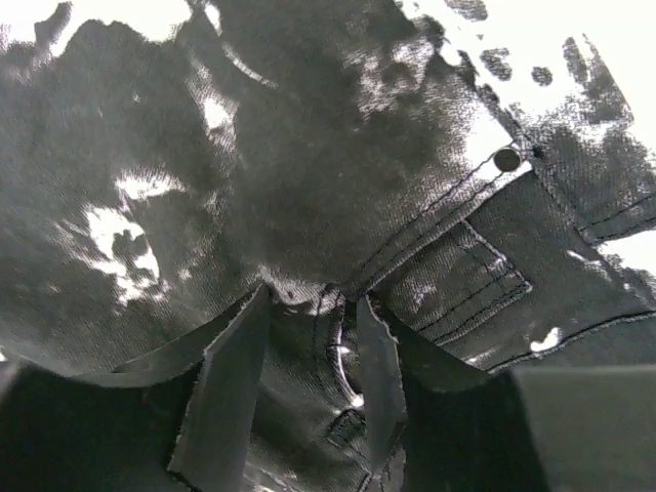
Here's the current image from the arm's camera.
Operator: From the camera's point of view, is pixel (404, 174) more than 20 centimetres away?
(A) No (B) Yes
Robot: (A)
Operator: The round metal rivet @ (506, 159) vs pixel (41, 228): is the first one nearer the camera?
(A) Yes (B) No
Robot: (A)
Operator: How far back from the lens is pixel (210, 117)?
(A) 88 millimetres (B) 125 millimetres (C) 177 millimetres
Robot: (B)
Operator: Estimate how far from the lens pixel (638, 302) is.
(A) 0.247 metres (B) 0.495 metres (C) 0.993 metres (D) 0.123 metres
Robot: (D)
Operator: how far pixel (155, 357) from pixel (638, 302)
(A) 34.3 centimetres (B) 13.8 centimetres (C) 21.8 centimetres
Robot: (B)
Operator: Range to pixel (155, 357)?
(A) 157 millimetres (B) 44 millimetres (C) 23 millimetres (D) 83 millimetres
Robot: (D)
